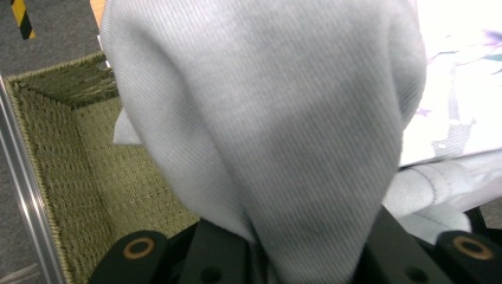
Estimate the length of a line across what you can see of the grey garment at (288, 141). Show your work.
Actual size ≈ 6.5 cm
Edge pixels: (141, 141), (400, 141)
Size in pixels = 400 - 141 = 259 px
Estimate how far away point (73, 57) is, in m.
1.067
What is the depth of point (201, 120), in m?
0.063
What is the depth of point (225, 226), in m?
0.069
